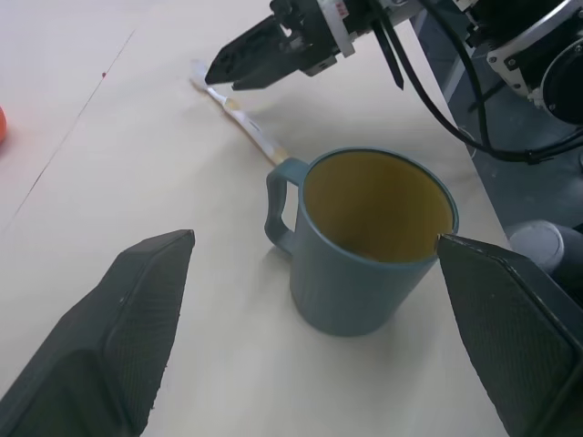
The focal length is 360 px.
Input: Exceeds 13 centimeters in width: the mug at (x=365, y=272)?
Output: No
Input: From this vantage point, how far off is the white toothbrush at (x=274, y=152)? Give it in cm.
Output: Roughly 31.7 centimeters.
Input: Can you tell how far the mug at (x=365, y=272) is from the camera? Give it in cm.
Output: That's 16.3 centimeters.
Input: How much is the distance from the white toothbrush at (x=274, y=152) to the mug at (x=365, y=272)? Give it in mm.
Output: About 181 millimeters apart.
